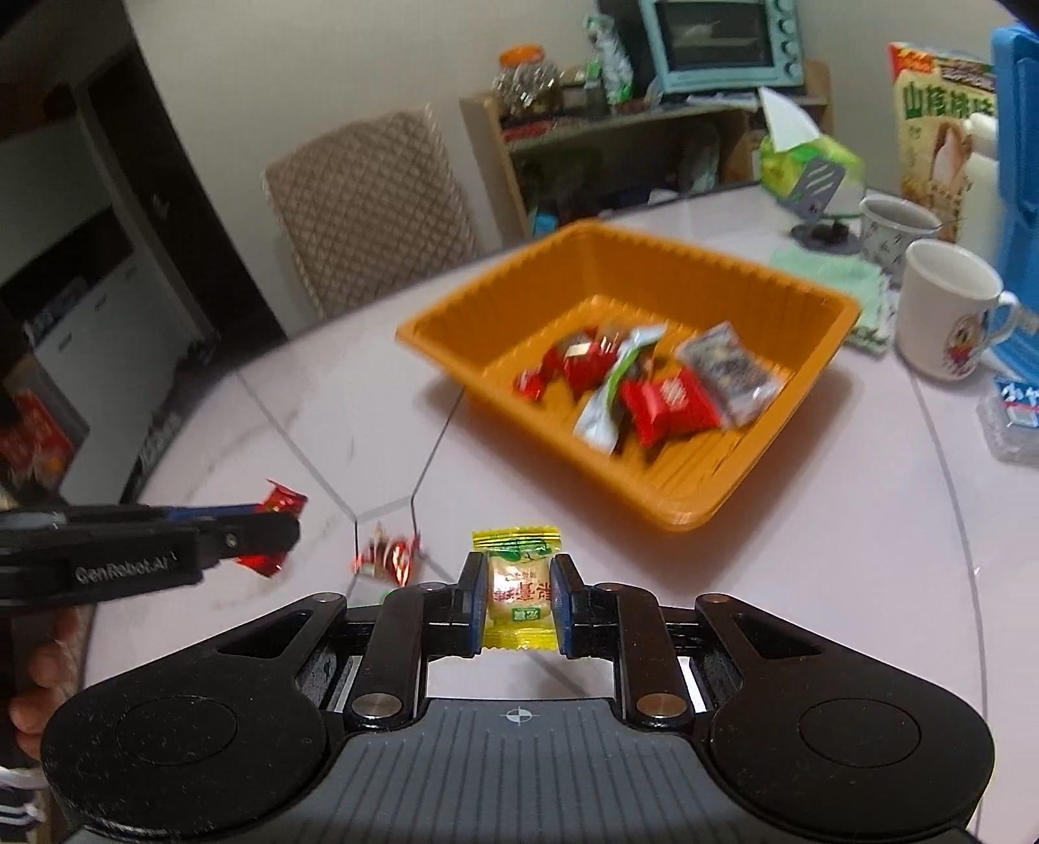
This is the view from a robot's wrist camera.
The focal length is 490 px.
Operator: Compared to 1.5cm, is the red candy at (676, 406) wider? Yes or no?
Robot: yes
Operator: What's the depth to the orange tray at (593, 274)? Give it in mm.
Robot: About 432mm.
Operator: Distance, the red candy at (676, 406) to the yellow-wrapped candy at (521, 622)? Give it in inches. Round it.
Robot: About 8in, straight-line.
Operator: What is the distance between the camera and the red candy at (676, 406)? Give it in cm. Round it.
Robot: Close to 29cm.
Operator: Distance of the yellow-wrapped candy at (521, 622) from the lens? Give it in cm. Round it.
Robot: I'd estimate 13cm.
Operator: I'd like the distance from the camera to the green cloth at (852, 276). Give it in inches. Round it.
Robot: Roughly 13in from the viewpoint.
